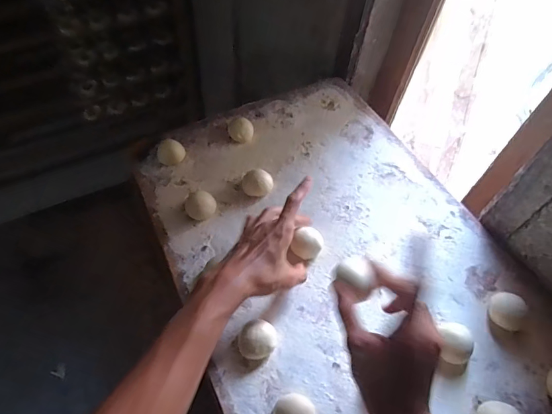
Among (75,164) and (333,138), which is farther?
(75,164)

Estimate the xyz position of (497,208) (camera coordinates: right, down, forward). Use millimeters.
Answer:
(305, 2, 550)

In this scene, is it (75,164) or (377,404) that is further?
(75,164)

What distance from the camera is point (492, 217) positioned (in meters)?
0.559

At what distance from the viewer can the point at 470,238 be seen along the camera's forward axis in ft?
1.833

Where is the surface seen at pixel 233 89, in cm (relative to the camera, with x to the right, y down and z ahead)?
(-15.6, -42.6, 136.6)

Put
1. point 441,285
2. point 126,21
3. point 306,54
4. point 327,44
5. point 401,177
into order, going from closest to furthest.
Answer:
point 441,285, point 401,177, point 327,44, point 306,54, point 126,21

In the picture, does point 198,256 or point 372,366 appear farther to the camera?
point 198,256

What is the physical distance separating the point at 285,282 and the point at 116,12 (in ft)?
4.561

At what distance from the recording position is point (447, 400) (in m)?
0.443

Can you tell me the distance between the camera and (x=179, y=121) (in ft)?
5.902

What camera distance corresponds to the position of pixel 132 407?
31.6 centimetres

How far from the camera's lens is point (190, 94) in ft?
5.709

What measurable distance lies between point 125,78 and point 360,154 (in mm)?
1303

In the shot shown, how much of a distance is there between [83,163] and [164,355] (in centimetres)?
175.1

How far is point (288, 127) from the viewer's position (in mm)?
664

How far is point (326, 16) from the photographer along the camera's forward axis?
74.0 cm

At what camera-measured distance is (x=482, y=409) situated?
0.434 m

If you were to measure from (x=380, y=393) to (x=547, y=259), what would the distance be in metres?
0.315

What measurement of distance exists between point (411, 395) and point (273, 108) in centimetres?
50.2

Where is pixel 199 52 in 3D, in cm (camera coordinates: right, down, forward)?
(-33.3, -66.9, 162.2)

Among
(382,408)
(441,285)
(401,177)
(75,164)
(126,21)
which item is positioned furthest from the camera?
(75,164)

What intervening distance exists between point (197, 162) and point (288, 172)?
0.150 m
